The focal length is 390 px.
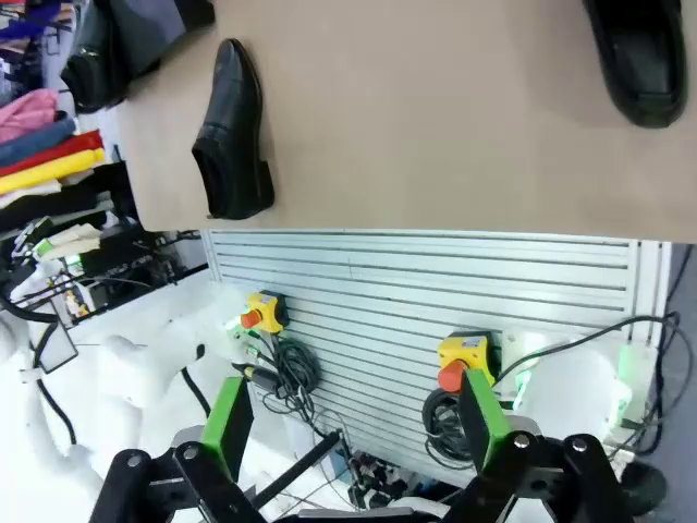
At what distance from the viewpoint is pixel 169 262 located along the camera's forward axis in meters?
3.287

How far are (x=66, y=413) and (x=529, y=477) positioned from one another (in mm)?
1250

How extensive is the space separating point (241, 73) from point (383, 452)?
0.843 metres

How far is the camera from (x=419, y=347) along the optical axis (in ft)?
2.287

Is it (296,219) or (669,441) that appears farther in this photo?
(669,441)

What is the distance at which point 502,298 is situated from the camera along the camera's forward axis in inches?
22.02

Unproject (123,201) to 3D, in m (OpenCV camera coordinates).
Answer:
(-1.254, -0.377, 1.922)

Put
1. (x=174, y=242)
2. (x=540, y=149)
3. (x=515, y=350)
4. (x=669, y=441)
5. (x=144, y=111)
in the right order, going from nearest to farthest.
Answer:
(x=540, y=149)
(x=515, y=350)
(x=144, y=111)
(x=669, y=441)
(x=174, y=242)

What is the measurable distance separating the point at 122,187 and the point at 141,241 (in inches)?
48.81

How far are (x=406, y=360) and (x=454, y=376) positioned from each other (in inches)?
7.41

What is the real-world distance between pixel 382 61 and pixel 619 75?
26.6 cm

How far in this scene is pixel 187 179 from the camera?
2.422ft

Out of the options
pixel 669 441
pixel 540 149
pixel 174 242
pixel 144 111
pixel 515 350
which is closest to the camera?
pixel 540 149

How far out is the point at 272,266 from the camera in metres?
0.886

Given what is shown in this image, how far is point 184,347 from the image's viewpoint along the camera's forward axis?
0.856 metres

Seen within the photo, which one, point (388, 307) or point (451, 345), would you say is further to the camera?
point (388, 307)

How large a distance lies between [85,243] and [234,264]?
1.300m

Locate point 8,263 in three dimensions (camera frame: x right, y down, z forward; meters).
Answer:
(-0.645, -0.011, 0.545)

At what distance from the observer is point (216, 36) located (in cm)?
54.5

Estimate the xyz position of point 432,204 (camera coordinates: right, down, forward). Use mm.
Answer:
(93, -72, 432)

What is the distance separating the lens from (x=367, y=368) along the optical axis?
0.809 meters

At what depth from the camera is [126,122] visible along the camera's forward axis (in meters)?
0.848

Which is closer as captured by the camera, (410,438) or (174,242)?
(410,438)
